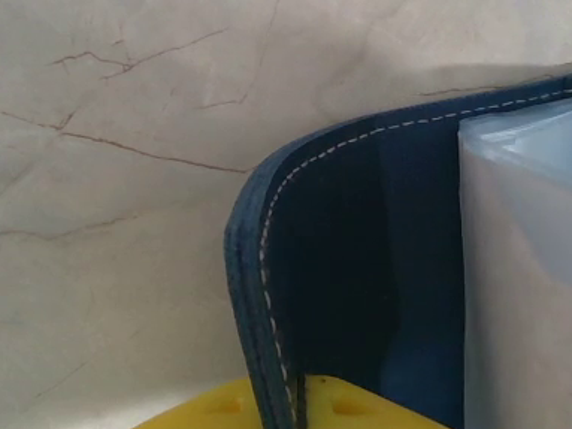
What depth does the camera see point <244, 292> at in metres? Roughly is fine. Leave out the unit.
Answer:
0.07
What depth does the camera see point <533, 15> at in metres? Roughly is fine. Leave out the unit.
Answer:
0.11
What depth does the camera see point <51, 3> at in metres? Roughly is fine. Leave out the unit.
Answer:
0.08
